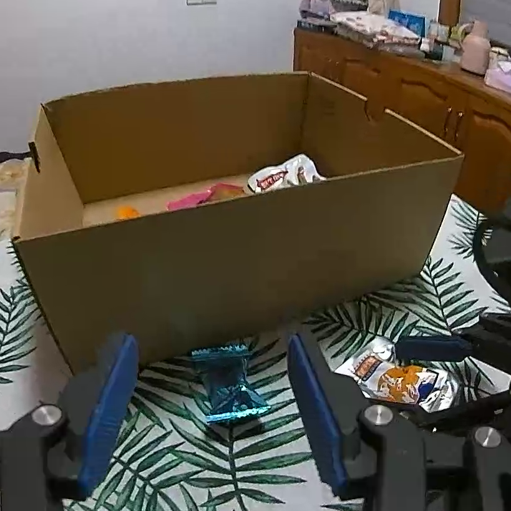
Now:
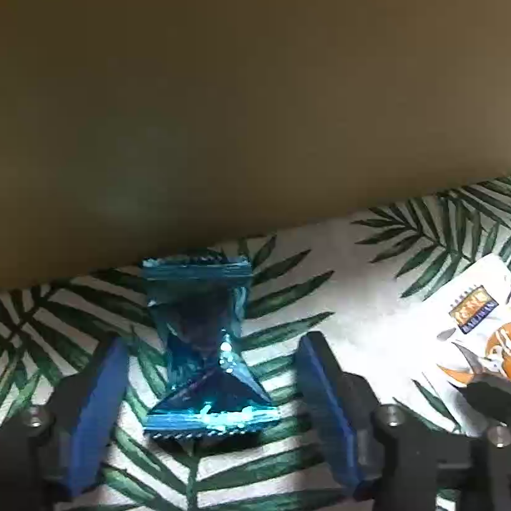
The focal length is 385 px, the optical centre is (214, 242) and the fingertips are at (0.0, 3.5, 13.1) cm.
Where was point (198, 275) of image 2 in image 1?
[221, 357]
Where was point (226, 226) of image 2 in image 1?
[231, 328]
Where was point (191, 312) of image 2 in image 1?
[221, 371]
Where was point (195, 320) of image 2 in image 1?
[223, 376]
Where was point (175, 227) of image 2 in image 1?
[207, 332]
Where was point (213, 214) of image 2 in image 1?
[222, 320]
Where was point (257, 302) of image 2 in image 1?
[253, 367]
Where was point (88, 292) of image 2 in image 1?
[161, 370]
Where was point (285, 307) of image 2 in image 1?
[268, 368]
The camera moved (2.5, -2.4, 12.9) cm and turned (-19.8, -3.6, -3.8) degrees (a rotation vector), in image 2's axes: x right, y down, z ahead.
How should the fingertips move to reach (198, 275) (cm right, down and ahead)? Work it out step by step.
Same point in image 1: (221, 357)
Lens distortion: too large to triangulate
Depth ≈ 13.3 cm
Right of the camera = (x - centre x) * depth / focal length = (198 - 214) * 13.3 / 385 = -0.6 cm
Down from the camera = (y - centre y) * depth / focal length = (275 - 242) * 13.3 / 385 = 1.1 cm
Offset = (right, down, depth) - fingertips = (-0.6, 1.1, 13.3) - (0.0, 3.5, 13.1) = (-0.6, -2.4, 0.2) cm
Would closing now pinch that exact spot? no
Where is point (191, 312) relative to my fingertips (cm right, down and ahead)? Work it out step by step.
Same point in image 1: (221, 371)
Lens distortion: too large to triangulate
Depth ≈ 12.4 cm
Right of the camera = (x - centre x) * depth / focal length = (191 - 214) * 12.4 / 385 = -0.7 cm
Down from the camera = (y - centre y) * depth / focal length = (312 - 242) * 12.4 / 385 = 2.3 cm
Offset = (right, down, depth) - fingertips = (-0.7, 2.3, 12.4) - (0.0, 3.5, 13.1) = (-0.7, -1.2, -0.7) cm
Would closing now pinch that exact spot? maybe
